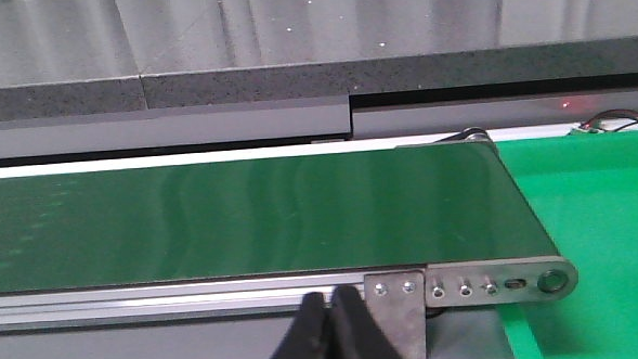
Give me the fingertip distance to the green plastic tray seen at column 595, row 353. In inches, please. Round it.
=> 10 inches.
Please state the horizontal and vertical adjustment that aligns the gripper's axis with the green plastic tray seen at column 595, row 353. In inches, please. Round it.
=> Right: 6 inches, then down: 5 inches.
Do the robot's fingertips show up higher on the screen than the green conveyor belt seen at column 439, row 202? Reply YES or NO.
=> NO.
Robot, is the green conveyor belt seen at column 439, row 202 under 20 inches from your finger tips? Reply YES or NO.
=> YES.
